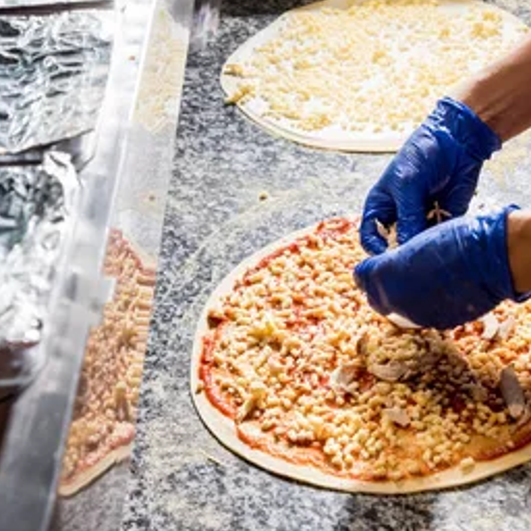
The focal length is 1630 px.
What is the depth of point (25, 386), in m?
0.961
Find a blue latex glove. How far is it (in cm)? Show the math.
Pixel: (444, 272)
Opposite edges: (368, 295), (509, 256)
Apparent size = √((509 - 368)² + (295 - 256)²) = 146 px
Physical size ≈ 11.2 cm
Distance from the camera = focal length × physical size / apparent size = 1630 × 11.2 / 146 = 125.0 cm
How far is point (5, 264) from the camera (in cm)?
99.4
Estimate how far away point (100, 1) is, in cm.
124.1
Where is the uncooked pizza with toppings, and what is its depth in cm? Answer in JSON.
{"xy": [382, 376], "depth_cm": 134.7}
